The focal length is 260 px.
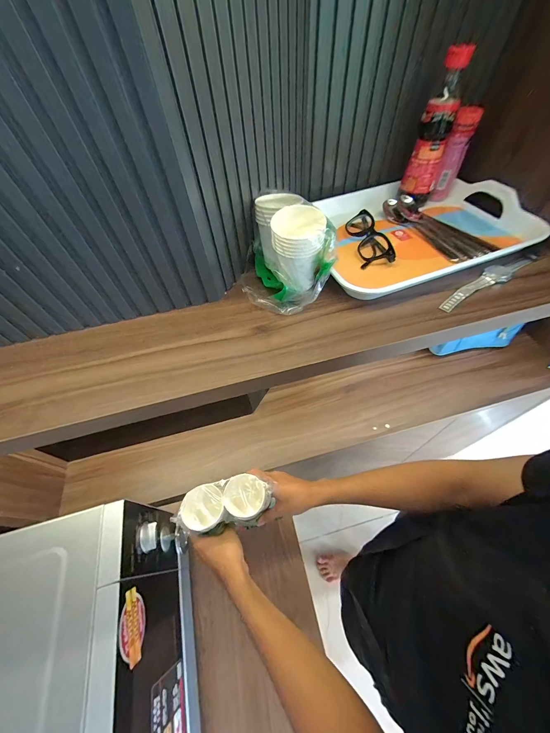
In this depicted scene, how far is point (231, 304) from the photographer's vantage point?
0.400 metres

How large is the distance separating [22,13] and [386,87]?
0.469 m

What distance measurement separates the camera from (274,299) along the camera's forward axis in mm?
389

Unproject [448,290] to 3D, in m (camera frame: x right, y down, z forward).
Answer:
(0.262, -0.115, 0.394)

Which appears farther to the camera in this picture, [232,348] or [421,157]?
[421,157]

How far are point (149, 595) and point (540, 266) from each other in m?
0.765

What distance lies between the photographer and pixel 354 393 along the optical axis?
771mm

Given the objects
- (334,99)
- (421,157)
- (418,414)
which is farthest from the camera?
(418,414)

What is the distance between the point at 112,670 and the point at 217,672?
0.292 metres

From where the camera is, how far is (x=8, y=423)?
0.973ft

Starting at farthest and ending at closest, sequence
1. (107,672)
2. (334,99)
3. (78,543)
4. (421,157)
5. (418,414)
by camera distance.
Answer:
(418,414), (421,157), (334,99), (78,543), (107,672)

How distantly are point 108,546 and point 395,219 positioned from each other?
2.274 ft

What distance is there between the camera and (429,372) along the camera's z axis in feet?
2.568

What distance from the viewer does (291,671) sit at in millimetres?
320

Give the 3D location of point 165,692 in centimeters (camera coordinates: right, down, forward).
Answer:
(-14.8, 44.1, 35.4)

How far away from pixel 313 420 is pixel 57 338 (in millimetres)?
587

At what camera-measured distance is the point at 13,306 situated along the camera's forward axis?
0.465 meters

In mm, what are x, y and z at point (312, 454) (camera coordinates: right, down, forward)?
(98, 230, 686)

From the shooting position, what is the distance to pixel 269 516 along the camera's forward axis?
1.595 ft

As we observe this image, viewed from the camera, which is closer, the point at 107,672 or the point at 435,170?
the point at 107,672

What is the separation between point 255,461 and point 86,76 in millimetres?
765

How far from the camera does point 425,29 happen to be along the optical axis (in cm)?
36.9

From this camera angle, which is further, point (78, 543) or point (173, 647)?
point (173, 647)
